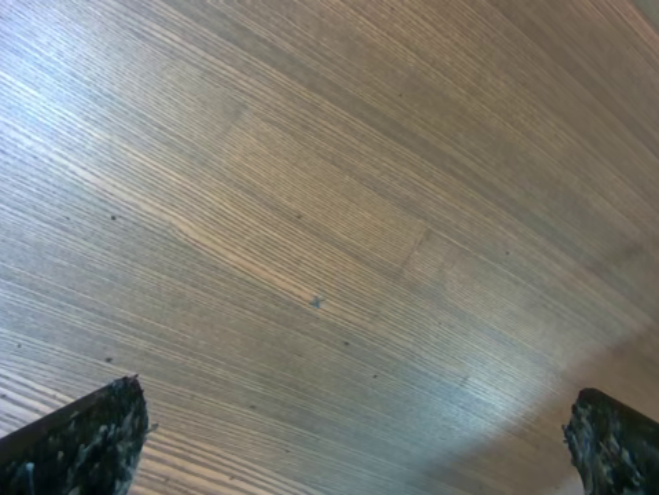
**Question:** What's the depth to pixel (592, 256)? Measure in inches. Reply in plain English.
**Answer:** The z-distance from the camera to pixel (592, 256) is 15.8 inches.

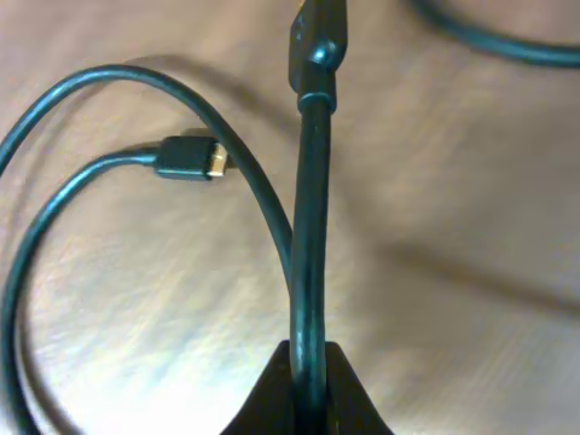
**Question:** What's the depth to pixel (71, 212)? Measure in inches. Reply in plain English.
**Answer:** The z-distance from the camera to pixel (71, 212) is 6.6 inches.

